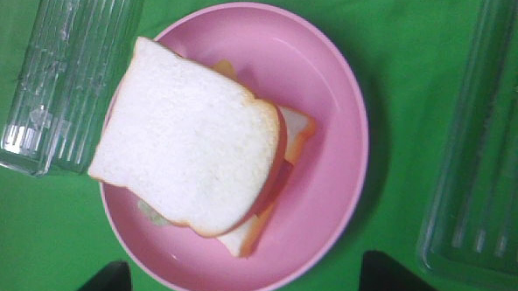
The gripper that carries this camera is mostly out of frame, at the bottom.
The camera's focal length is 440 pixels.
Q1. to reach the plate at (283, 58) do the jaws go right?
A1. yes

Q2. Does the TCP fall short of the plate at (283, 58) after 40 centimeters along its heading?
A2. no

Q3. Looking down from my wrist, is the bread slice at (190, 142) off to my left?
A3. yes

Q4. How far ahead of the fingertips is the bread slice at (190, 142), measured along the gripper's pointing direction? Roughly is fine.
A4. 0.17 meters

